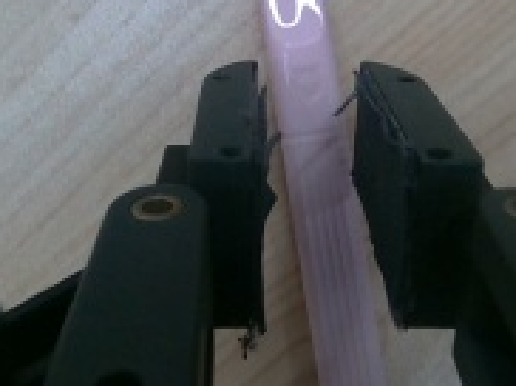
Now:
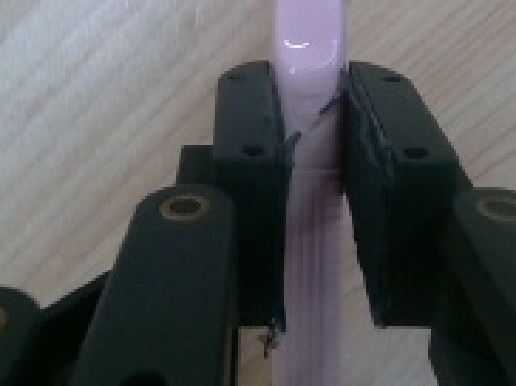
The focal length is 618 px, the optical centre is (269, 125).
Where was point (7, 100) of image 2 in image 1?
[52, 3]
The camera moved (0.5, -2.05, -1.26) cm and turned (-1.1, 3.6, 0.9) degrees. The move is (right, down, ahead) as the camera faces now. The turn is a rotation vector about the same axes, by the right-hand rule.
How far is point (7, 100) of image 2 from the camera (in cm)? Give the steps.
Same point in image 1: (52, 3)
Lens distortion: small
With the camera's turn undone = (52, 3) rotated by (1.1, -3.6, -0.9) degrees = (4, -9)
Disparity in y = -9 - 100 = -109 px
Pixels from centre = -9 - 125 = -134 px
Depth = (focal length * move down - pixels from centre * move ahead) / disparity = (618 * (-2.05) - (-134) * (-1.26)) / (-109) = (-1266.9 - 168.84) / (-109) = -1435.74 / (-109) = 13.2 cm
